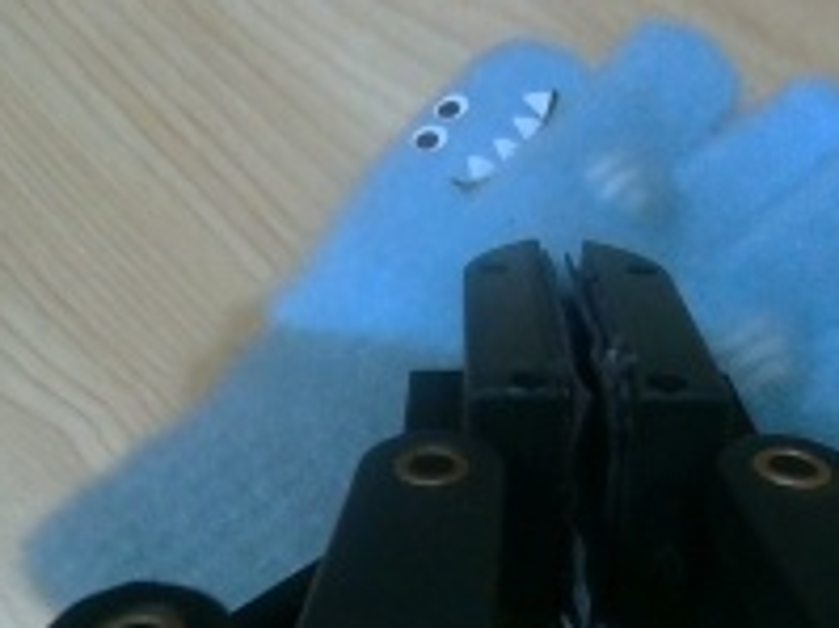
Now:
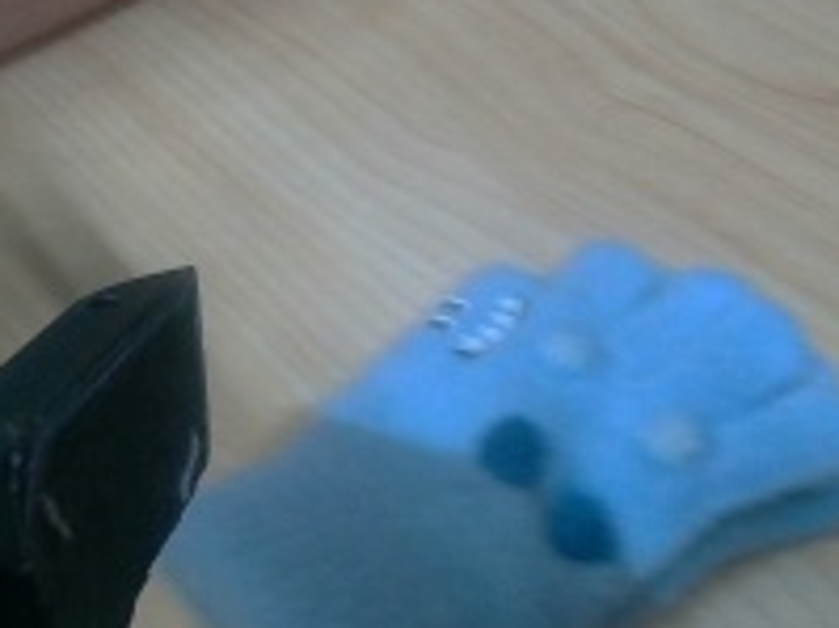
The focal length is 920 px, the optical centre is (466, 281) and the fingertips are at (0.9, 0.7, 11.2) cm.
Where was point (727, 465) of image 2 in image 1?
[832, 403]
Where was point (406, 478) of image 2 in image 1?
[386, 407]
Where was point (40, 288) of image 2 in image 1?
out of view
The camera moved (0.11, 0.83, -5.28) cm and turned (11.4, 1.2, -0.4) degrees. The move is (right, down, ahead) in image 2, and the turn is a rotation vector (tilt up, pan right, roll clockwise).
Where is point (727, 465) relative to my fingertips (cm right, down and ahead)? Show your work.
Same point in image 1: (832, 403)
Lens distortion: small
With the camera's turn undone = (832, 403) rotated by (-11.4, -1.2, 0.4) degrees = (825, 598)
Shift in y = 598 - 465 = 133 px
Pixels from centre = 598 - 281 = 317 px
Depth = (focal length × move down - pixels from centre × move ahead) / shift = (920 × 0.83 - 317 × (-5.28)) / 133 = (763.6 - (-1673.76)) / 133 = 2437.36 / 133 = 18.3 cm
Right of the camera = (x - centre x) × depth / focal length = (727 - 466) × 18.3 / 920 = 5.2 cm
Down from the camera = (y - centre y) × depth / focal length = (465 - 281) × 18.3 / 920 = 3.7 cm
From the fingertips = (right, down, depth) - fingertips = (5.2, 3.7, 18.3) - (0.9, 0.7, 11.2) = (4.3, 3.0, 7.1) cm
If I closed now, would that point be between the fingertips? no
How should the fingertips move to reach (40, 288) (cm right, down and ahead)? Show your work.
Same point in image 1: out of view, so can't triangulate
Estimated depth ≈ 23.5 cm
Right of the camera = (x - centre x) × depth / focal length = (40 - 466) × 23.5 / 920 = -10.9 cm
Down from the camera = (y - centre y) × depth / focal length = (288 - 281) × 23.5 / 920 = 0.2 cm
From the fingertips = (right, down, depth) - fingertips = (-10.9, 0.2, 23.5) - (0.9, 0.7, 11.2) = (-11.8, -0.5, 12.3) cm
If I closed now, would that point be between the fingertips? no
